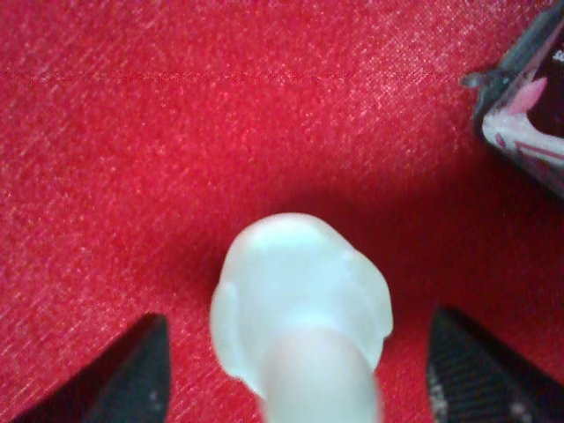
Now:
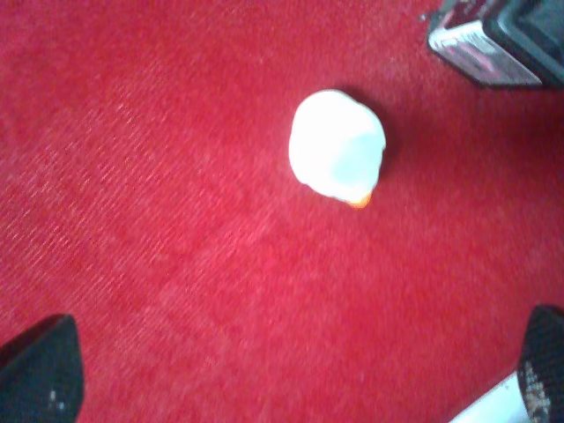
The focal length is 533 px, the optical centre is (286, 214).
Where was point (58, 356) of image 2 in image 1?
on the gripper
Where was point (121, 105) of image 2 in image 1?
out of view
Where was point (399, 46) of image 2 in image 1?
[422, 128]
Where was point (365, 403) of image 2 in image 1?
out of view
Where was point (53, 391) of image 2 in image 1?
on the gripper
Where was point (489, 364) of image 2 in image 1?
out of view
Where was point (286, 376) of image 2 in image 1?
out of view
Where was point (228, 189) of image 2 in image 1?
hidden
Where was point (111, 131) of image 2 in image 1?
out of view
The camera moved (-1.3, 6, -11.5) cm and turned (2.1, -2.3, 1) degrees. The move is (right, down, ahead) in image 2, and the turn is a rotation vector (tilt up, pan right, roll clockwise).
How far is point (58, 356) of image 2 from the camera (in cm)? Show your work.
Match in image 1: it moves with the camera, so can't triangulate
Depth ≈ 11.0 cm
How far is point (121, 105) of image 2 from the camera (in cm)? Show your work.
Match in image 1: out of view, so can't triangulate
Depth ≈ 24.9 cm
